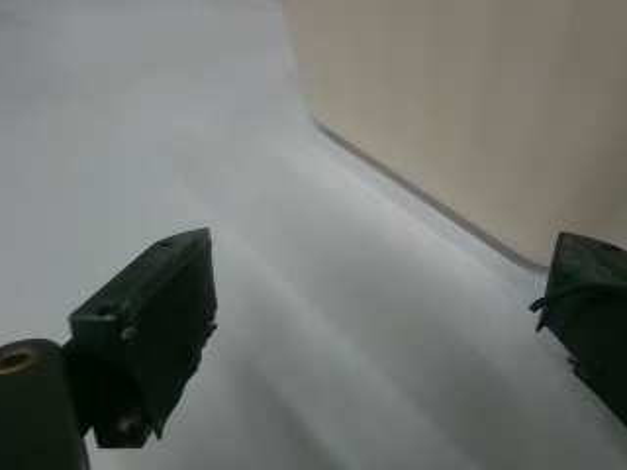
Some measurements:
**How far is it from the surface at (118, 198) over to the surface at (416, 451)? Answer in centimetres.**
My estimate is 14 cm.

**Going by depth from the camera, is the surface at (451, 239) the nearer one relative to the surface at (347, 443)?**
nope

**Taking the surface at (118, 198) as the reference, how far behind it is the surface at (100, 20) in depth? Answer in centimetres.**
Just about 10 cm.

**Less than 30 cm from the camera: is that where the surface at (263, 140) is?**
yep

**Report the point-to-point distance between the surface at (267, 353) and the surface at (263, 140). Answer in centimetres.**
10 cm or so.

